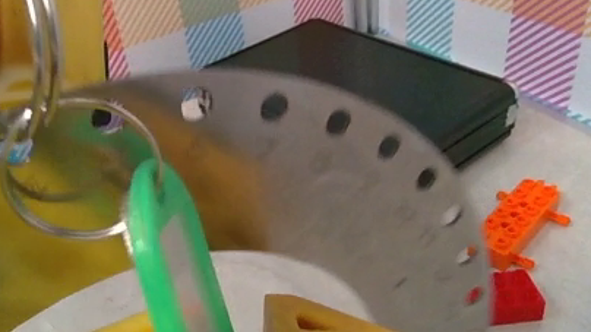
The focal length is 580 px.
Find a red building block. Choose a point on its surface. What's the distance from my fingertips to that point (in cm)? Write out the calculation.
Where the fingertips would meet: at (232, 328), depth ≈ 9.3 cm
Red building block: at (517, 299), depth ≈ 40.2 cm
Forward = object depth - fingertip depth = 40.2 - 9.3 = 30.9 cm
Right of the fingertips ≈ 20.6 cm
Down from the fingertips ≈ 9.7 cm
Distance = √(forward² + right² + down²) = √(30.9² + 20.6² + 9.7²) = 38.4 cm
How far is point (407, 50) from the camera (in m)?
0.647
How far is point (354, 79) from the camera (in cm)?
61.0
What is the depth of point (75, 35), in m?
0.082
